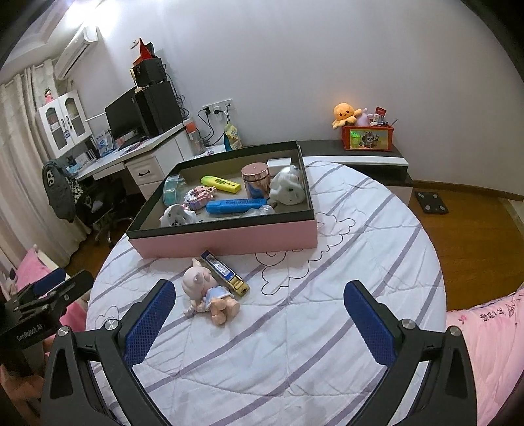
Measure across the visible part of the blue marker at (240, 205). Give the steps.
Real span ≈ 10.3 cm
Endpoints: (205, 208), (267, 204)
Apparent span = √((267 − 205)² + (208 − 204)²) = 62 px
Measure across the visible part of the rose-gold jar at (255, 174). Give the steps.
Real span ≈ 6.1 cm
Endpoints: (252, 162), (262, 198)
Apparent span = √((262 − 252)² + (198 − 162)²) = 37 px
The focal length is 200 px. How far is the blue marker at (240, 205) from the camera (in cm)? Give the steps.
Depth = focal length × real span ÷ apparent span = 200 × 10.3 ÷ 62 = 33.2 cm
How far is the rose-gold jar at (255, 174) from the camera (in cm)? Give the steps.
Depth = focal length × real span ÷ apparent span = 200 × 6.1 ÷ 37 = 33.0 cm
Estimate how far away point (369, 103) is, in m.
1.00
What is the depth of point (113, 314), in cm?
21.7
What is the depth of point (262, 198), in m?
0.33
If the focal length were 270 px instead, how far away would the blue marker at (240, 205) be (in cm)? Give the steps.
Depth = focal length × real span ÷ apparent span = 270 × 10.3 ÷ 62 = 44.9 cm
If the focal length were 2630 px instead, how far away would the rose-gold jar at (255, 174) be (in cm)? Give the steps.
Depth = focal length × real span ÷ apparent span = 2630 × 6.1 ÷ 37 = 433.6 cm
